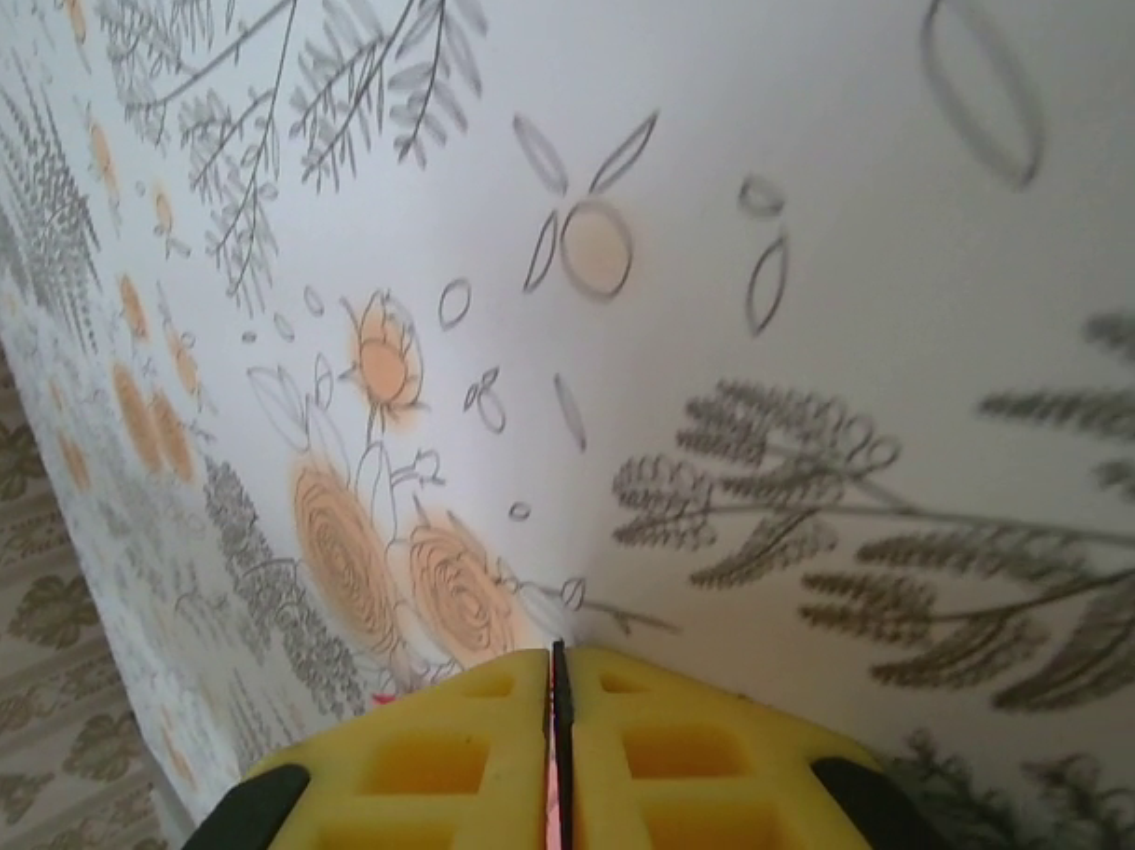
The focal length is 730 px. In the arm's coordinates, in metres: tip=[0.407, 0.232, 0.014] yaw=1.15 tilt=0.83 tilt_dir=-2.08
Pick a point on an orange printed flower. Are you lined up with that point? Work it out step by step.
Orange printed flower: at (388, 373)
Where the gripper would land if it went straight down: (574, 668)
Gap right in the image ≈ -0.038 m
Gap up in the image ≈ 0.032 m
Image right, in the arm's axes = (cos(yaw), sin(yaw)) = (cos(1.15), sin(1.15)) = (0.408, 0.913)
Image up, in the arm's axes = (-sin(yaw), cos(yaw)) = (-0.913, 0.408)
Move = gap right × image right + gap up × image up = -0.038 × (0.408, 0.913) + 0.032 × (-0.913, 0.408) = (-0.045, -0.022) m
New position = tip + move = (0.407, 0.232) + (-0.045, -0.022) = (0.362, 0.210) m
Length of the move = √((-0.045)² + (-0.022)²) = 0.050 m
Lined up (within 0.02 m)? 0.050 ≥ 0.02, so no
